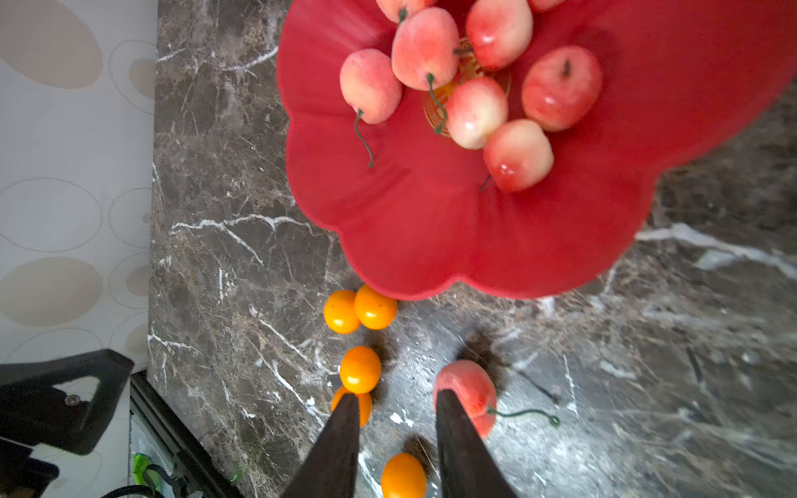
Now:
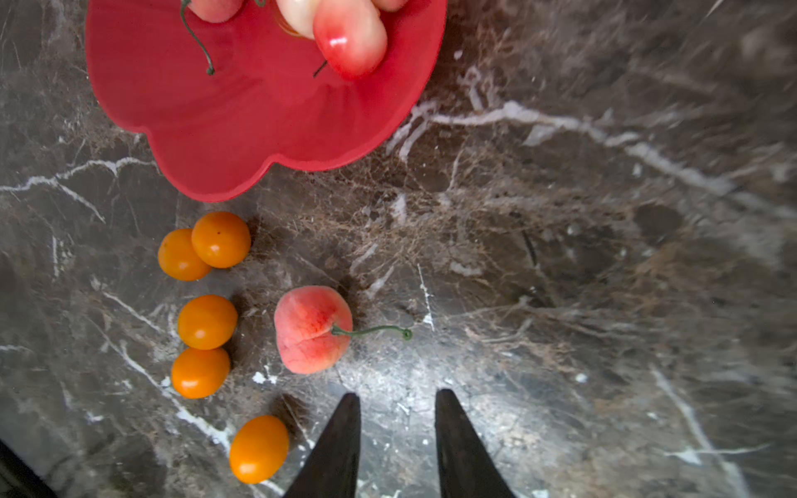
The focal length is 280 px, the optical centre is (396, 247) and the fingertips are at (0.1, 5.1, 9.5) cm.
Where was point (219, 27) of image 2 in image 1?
[377, 125]
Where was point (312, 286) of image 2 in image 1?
[462, 362]
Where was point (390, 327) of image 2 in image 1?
[536, 412]
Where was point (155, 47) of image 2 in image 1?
[330, 148]
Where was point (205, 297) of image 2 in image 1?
[358, 350]
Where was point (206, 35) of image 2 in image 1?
[365, 132]
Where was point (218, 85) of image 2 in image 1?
[373, 174]
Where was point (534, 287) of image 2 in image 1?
[696, 403]
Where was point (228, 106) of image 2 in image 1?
[387, 198]
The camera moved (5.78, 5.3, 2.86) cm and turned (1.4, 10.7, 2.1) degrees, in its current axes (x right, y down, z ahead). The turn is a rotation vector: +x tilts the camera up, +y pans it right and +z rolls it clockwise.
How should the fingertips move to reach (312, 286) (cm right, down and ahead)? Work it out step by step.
In image 1: (462, 362)
Lens distortion: small
Corrected for the turn = (462, 362) rotated by (-1.4, -10.7, -2.1) degrees = (413, 365)
Parallax in x = 413 - 312 = 101 px
Pixels from centre = 413 - 396 = 17 px
Depth = (focal length × move right - pixels from centre × move ahead) / parallax = (280 × 5.78 - 17 × 2.86) / 101 = (1618.4 - 48.62) / 101 = 1569.78 / 101 = 15.5 cm
Right of the camera ≈ -4.7 cm
Down from the camera ≈ 2.0 cm
From the fingertips = (right, down, depth) - fingertips = (-4.7, 2.0, 15.5) - (0.1, 5.1, 9.5) = (-4.8, -3.1, 6.0) cm
Between the fingers? no
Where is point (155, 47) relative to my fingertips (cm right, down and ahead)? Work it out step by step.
In image 1: (330, 148)
Lens distortion: small
Corrected for the turn = (330, 148) rotated by (-1.4, -10.7, -2.1) degrees = (269, 153)
Parallax in x = 269 - 155 = 114 px
Pixels from centre = 269 - 396 = -127 px
Depth = (focal length × move right - pixels from centre × move ahead) / parallax = (280 × 5.78 - (-127) × 2.86) / 114 = (1618.4 - (-363.22)) / 114 = 1981.62 / 114 = 17.4 cm
Right of the camera ≈ -15.1 cm
Down from the camera ≈ -11.7 cm
From the fingertips = (right, down, depth) - fingertips = (-15.1, -11.7, 17.4) - (0.1, 5.1, 9.5) = (-15.2, -16.8, 7.9) cm
Between the fingers? no
